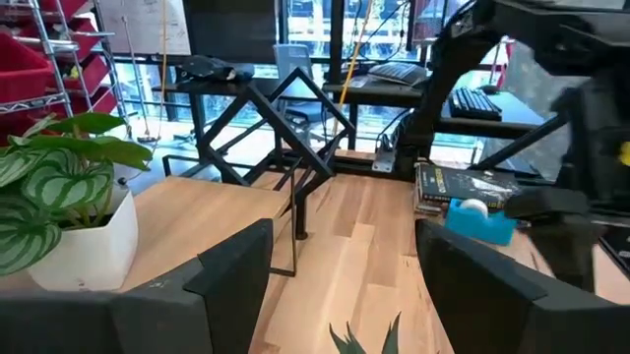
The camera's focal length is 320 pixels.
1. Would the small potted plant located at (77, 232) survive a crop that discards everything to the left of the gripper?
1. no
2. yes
1
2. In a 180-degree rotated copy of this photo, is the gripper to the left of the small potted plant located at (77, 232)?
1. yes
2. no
1
